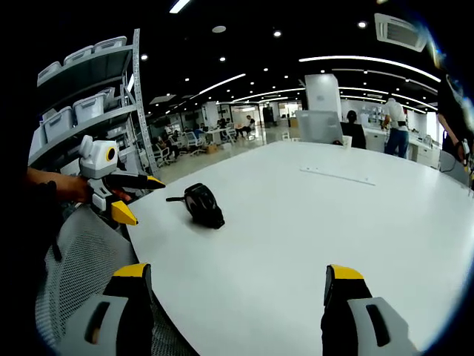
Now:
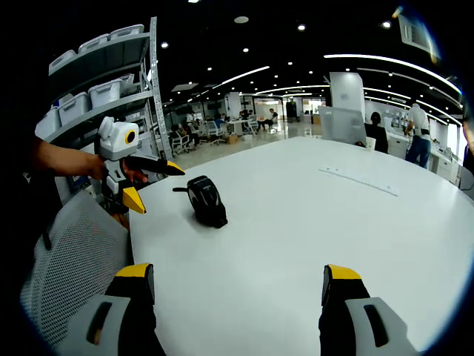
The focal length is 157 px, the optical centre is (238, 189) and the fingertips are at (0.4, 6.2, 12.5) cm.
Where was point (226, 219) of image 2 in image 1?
[223, 220]
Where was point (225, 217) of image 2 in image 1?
[222, 218]
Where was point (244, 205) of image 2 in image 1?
[237, 207]
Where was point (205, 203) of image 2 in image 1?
[204, 207]
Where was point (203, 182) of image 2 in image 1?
[200, 189]
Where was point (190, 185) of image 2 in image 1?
[188, 192]
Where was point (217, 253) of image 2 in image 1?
[216, 255]
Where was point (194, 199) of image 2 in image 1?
[192, 205]
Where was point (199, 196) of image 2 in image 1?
[198, 201]
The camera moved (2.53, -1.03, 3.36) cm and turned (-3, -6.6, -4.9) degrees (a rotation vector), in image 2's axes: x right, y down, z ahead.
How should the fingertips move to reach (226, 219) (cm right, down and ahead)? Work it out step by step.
Same point in image 1: (223, 220)
Lens distortion: small
With the camera's turn undone = (223, 220) rotated by (3, 6.6, 4.9) degrees = (239, 211)
Disparity in x = 239 - 226 = 13 px
Pixels from centre = 239 - 238 = 1 px
Depth = (focal length × move right - pixels from centre × move ahead) / disparity = (157 × 2.53 - 1 × 3.36) / 13 = (397.21 - 3.36) / 13 = 393.85 / 13 = 30.3 cm
Right of the camera = (x - centre x) × depth / focal length = (226 - 238) × 30.3 / 157 = -2.3 cm
Down from the camera = (y - centre y) × depth / focal length = (219 - 189) × 30.3 / 157 = 5.8 cm
From the fingertips = (right, down, depth) - fingertips = (-2.3, 5.8, 30.3) - (0.4, 6.2, 12.5) = (-2.7, -0.4, 17.8) cm
Between the fingers? no
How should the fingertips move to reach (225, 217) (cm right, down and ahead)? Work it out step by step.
Same point in image 1: (222, 218)
Lens distortion: small
With the camera's turn undone = (222, 218) rotated by (3, 6.6, 4.9) degrees = (238, 209)
Disparity in x = 238 - 225 = 13 px
Pixels from centre = 238 - 238 = 0 px
Depth = (focal length × move right - pixels from centre × move ahead) / disparity = (157 × 2.53 - 0 × 3.36) / 13 = (397.21 - 0) / 13 = 397.21 / 13 = 30.6 cm
Right of the camera ≈ -2.6 cm
Down from the camera ≈ 5.6 cm
From the fingertips = (right, down, depth) - fingertips = (-2.6, 5.6, 30.6) - (0.4, 6.2, 12.5) = (-3.0, -0.6, 18.1) cm
Between the fingers? no
